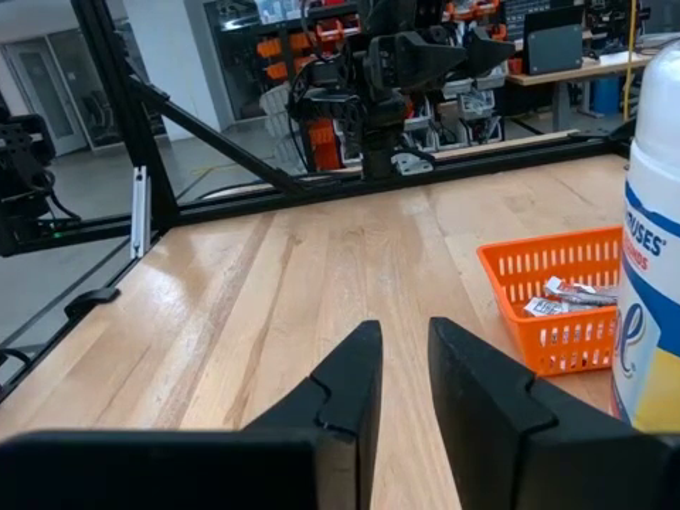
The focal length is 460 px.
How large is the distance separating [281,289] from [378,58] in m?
0.28

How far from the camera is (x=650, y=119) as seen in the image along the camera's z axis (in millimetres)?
118

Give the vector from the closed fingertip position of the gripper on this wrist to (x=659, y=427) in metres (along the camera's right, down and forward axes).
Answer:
(0.083, 0.033, 0.026)

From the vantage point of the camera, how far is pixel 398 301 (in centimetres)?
43.2

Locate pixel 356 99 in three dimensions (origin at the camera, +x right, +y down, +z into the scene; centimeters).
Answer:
(2.5, -22.7, 67.1)

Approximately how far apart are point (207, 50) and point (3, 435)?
189.29 inches

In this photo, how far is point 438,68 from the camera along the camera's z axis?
19.85 inches

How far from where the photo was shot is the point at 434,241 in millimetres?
533

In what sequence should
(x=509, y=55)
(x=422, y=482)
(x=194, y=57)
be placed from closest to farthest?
(x=422, y=482) → (x=509, y=55) → (x=194, y=57)

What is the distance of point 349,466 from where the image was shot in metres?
0.05

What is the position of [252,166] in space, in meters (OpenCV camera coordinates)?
(-0.137, -0.141, 0.734)

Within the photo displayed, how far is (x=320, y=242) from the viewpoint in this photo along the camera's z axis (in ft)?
1.95

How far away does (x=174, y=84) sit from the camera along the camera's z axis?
14.910 ft

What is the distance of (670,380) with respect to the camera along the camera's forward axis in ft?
0.41

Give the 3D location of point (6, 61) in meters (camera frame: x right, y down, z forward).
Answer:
(-3.173, -1.843, 4.442)

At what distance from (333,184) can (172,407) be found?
1.551 ft

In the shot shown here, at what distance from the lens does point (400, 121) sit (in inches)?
27.03

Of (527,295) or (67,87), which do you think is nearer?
(527,295)

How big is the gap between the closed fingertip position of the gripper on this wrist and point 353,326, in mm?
302

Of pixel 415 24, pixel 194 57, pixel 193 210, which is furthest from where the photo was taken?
pixel 194 57

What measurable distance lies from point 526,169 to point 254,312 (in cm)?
48.6

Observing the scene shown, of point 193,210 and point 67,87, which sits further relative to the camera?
point 67,87

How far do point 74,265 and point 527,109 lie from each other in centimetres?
305.7

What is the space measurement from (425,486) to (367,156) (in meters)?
0.55

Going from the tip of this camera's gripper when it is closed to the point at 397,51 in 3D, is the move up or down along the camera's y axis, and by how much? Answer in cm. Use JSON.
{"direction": "up", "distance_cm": 24.9}

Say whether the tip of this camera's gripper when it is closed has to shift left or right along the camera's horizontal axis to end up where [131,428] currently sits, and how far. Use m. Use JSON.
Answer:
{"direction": "left", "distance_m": 0.169}

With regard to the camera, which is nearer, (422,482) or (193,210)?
(422,482)
